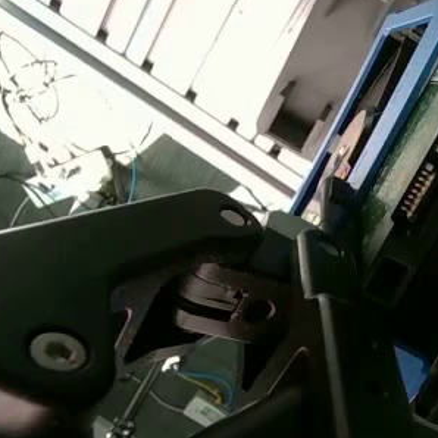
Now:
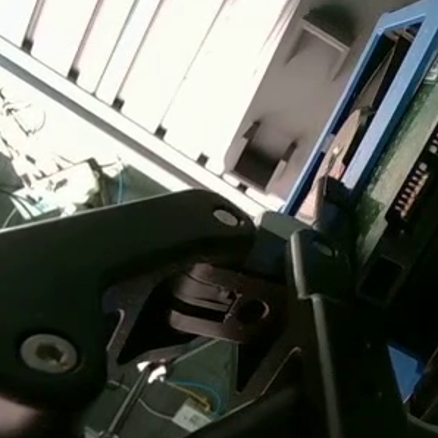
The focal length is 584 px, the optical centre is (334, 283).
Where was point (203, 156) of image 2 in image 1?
[234, 121]
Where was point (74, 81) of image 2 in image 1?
[103, 41]
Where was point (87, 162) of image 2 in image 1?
[100, 150]
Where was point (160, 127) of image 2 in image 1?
[191, 90]
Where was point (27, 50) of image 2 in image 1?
[55, 9]
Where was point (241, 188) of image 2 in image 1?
[273, 153]
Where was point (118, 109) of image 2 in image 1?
[147, 71]
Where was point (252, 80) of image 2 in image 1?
[287, 38]
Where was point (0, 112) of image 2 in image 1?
[13, 99]
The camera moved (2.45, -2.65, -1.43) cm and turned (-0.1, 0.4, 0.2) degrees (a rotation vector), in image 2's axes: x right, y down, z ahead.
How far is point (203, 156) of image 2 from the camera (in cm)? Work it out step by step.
Match in image 1: (234, 121)
Lens distortion: small
With the camera's turn undone = (234, 121) rotated by (0.1, -0.4, -0.2) degrees = (229, 120)
Disparity in y = 120 - 156 = -36 px
Pixels from centre = 120 - 283 = -163 px
Depth = (focal length * move down - pixels from centre * move ahead) / disparity = (584 * (-2.65) - (-163) * (-1.43)) / (-36) = (-1547.6 - 233.09) / (-36) = -1780.69 / (-36) = 49.5 cm
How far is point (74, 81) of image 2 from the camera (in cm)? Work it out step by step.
Match in image 1: (103, 41)
Lens distortion: small
With the camera's turn undone = (103, 41) rotated by (0.1, -0.4, -0.2) degrees = (97, 40)
Disparity in y = 40 - 81 = -41 px
Pixels from centre = 40 - 283 = -243 px
Depth = (focal length * move down - pixels from centre * move ahead) / disparity = (584 * (-2.65) - (-243) * (-1.43)) / (-41) = (-1547.6 - 347.49) / (-41) = -1895.09 / (-41) = 46.2 cm
